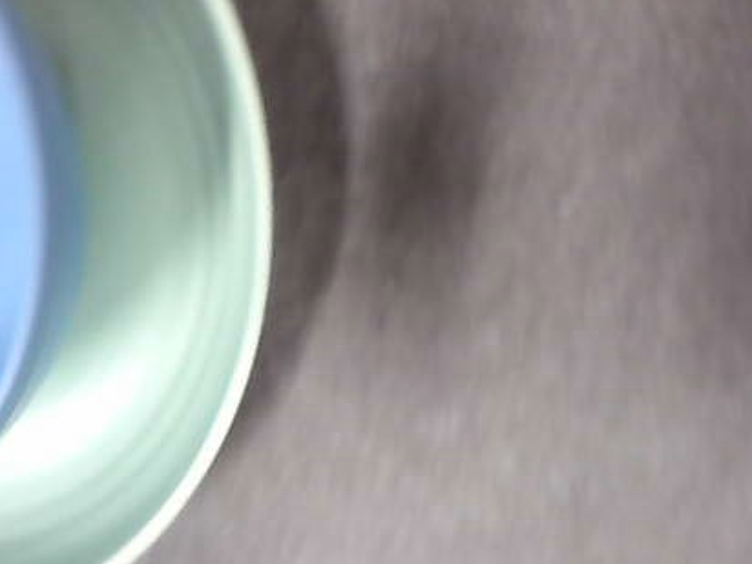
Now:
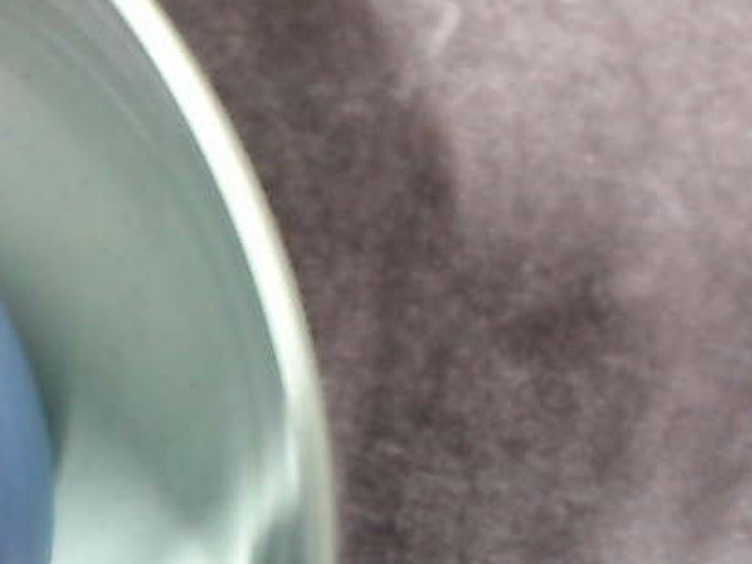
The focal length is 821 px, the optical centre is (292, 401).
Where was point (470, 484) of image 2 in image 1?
[340, 191]
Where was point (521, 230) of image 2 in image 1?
[357, 29]
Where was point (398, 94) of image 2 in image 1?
out of view
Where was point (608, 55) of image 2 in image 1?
out of view
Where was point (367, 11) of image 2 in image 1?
out of view
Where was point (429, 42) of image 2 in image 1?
out of view
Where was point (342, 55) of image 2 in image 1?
out of view
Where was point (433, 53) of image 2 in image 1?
out of view
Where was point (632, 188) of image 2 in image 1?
out of view
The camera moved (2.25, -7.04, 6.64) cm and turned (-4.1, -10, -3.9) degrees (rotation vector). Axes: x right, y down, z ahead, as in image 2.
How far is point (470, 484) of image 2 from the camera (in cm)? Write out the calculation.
Same point in image 1: (340, 191)
Lens distortion: small
Without the rotation = (340, 191) rotated by (4.1, 10, 3.9) degrees = (507, 129)
Shift in y = 129 - 484 = -355 px
Pixels from centre = 129 - 401 = -272 px
Depth = (focal length × move down - pixels from centre × move ahead) / shift = (821 × (-7.04) - (-272) × 6.64) / (-355) = (-5779.84 - (-1806.08)) / (-355) = -3973.76 / (-355) = 11.2 cm
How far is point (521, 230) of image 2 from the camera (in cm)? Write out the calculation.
Same point in image 1: (357, 29)
Lens distortion: small
Without the rotation = (357, 29) rotated by (4.1, 10, 3.9) degrees = (539, -48)
Shift in y = -48 - 230 = -278 px
Pixels from centre = -48 - 401 = -449 px
Depth = (focal length × move down - pixels from centre × move ahead) / shift = (821 × (-7.04) - (-449) × 6.64) / (-278) = (-5779.84 - (-2981.36)) / (-278) = -2798.48 / (-278) = 10.1 cm
